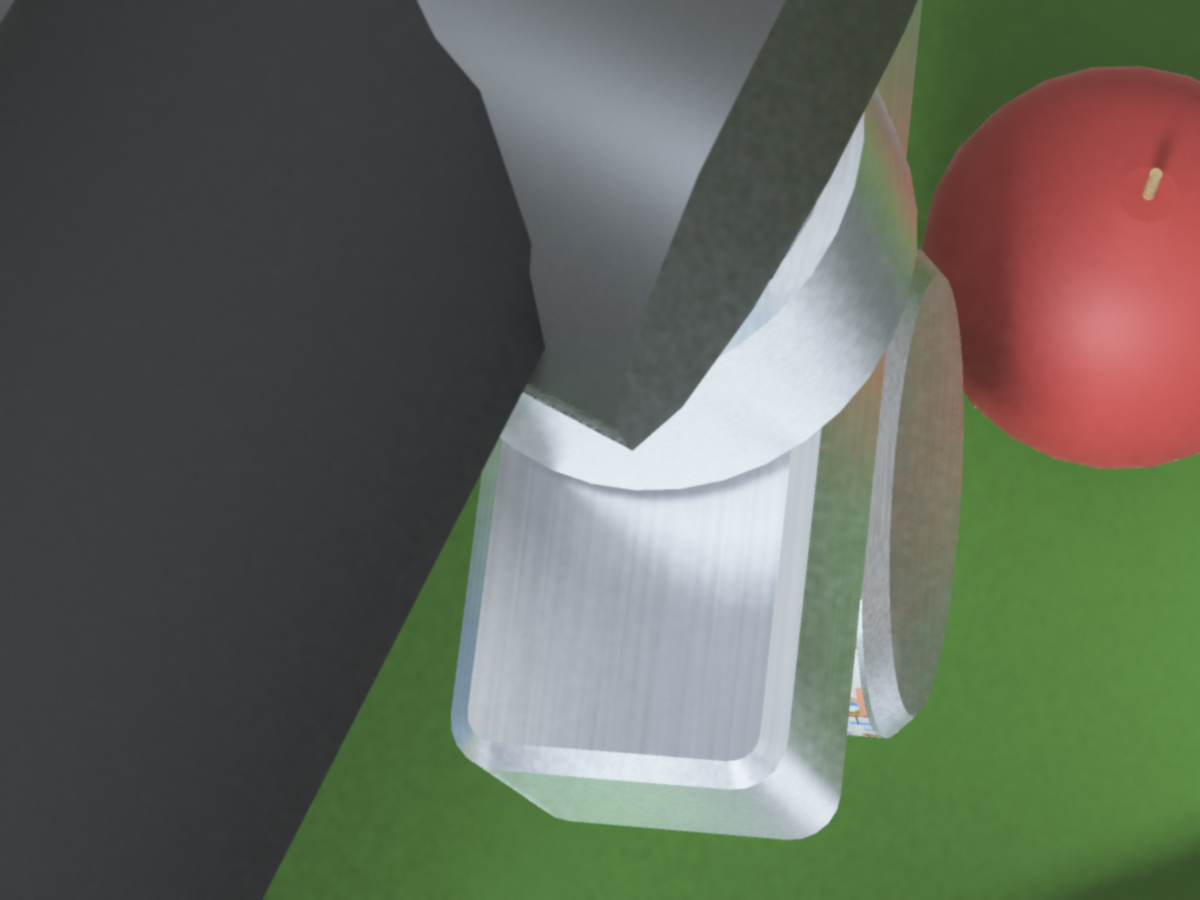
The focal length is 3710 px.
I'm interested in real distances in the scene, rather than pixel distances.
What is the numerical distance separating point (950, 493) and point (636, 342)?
1.003ft

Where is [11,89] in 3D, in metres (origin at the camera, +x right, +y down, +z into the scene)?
(-0.057, -0.035, 0.359)

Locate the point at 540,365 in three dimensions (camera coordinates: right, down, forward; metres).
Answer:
(-0.006, -0.009, 0.381)

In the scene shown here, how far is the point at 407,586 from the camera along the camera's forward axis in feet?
1.185

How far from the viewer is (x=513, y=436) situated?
1.635ft

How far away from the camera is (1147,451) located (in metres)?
0.761

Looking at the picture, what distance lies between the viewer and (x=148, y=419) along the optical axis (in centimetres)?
33.7

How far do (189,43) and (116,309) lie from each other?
3.0cm

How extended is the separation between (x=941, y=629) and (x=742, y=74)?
0.325 metres

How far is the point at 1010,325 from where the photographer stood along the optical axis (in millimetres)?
747

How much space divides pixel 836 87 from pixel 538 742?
5.11 inches

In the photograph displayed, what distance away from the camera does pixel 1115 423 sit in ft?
2.464

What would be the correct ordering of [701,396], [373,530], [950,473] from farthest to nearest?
[950,473]
[701,396]
[373,530]

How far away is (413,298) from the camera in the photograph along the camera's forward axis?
35.5 centimetres

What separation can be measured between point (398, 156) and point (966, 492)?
0.458 meters

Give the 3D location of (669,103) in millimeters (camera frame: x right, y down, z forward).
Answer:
(7, -33, 356)

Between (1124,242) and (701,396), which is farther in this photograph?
(1124,242)

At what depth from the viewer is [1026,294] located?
74.4 centimetres

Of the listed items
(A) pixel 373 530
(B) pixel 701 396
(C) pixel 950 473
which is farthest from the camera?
(C) pixel 950 473

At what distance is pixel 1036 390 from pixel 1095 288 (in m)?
0.026

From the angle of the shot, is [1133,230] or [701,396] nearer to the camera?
[701,396]

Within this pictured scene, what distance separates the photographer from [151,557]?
1.095ft
